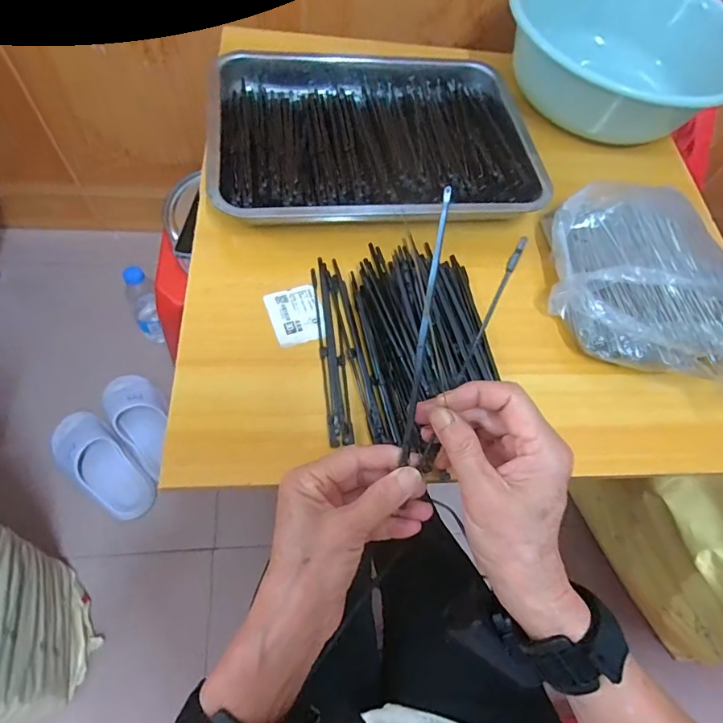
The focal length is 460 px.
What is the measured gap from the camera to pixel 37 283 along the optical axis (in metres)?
0.981

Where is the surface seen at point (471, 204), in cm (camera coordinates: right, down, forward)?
(11.2, -16.1, 46.6)

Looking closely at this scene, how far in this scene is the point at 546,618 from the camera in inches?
9.34

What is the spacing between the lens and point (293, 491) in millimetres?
264

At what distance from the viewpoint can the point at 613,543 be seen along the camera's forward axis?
28.36 inches

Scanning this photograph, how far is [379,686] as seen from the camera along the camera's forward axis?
0.453m

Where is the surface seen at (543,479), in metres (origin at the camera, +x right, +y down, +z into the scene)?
(0.095, 0.062, 0.239)

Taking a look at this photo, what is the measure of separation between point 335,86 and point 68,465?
73.7cm

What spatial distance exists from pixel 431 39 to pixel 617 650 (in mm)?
778

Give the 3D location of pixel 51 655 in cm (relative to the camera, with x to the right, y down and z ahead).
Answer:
(-42.9, 40.7, 63.1)

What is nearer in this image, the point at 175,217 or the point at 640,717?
the point at 640,717

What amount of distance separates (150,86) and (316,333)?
24.32 inches

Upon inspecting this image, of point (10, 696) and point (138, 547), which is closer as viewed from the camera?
point (10, 696)

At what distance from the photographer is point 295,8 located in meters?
0.664

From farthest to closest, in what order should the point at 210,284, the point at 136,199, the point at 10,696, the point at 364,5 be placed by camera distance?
the point at 136,199, the point at 364,5, the point at 10,696, the point at 210,284

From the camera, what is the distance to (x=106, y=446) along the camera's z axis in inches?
31.74

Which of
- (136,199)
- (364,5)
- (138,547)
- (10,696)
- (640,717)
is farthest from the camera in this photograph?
(136,199)

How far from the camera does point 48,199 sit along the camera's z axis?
950 mm

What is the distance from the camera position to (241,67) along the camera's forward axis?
52.2 cm

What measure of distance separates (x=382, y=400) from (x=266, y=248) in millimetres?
196

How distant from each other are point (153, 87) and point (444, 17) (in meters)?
0.472

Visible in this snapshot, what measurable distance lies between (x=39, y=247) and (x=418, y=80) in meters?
0.899

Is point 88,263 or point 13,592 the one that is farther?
point 88,263
